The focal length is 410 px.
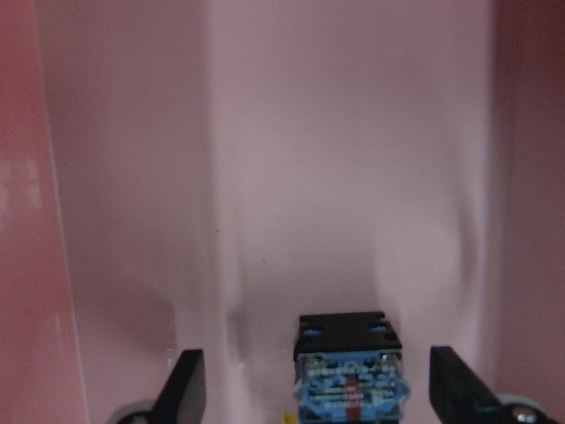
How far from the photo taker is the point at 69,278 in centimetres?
15.3

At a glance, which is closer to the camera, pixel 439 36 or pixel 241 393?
pixel 439 36

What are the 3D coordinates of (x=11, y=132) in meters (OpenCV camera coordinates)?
(-0.089, -0.026, 0.134)

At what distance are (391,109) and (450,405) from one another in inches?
3.69

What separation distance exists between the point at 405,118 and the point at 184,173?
80mm

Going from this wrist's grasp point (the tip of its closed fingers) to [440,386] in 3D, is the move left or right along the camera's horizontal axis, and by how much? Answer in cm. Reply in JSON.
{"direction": "right", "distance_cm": 3.5}

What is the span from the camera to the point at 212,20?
5.39 inches

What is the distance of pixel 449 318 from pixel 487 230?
36 mm

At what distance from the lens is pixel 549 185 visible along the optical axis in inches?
5.72

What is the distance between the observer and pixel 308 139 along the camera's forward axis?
0.143 metres

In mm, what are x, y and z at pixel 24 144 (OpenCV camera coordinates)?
(-88, -23, 139)

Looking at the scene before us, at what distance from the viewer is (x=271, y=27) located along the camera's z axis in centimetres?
13.7

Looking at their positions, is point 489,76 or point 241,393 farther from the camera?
point 241,393

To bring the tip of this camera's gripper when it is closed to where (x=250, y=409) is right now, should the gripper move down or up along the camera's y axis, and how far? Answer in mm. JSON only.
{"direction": "down", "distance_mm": 20}

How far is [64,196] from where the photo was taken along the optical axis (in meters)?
0.148

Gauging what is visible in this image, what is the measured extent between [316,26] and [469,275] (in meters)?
0.104

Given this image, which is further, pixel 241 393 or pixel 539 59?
pixel 241 393

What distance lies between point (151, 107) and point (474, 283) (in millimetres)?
133

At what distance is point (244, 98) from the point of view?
0.463ft

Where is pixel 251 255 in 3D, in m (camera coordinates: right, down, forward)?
(-0.012, 0.016, 0.151)

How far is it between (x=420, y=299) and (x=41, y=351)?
139mm

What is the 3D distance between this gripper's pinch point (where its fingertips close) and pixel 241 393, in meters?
0.032

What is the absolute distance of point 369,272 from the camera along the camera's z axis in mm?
152

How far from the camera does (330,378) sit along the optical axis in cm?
12.8

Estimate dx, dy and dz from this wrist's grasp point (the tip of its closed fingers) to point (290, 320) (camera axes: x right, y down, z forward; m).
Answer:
(-0.010, -0.017, -0.005)
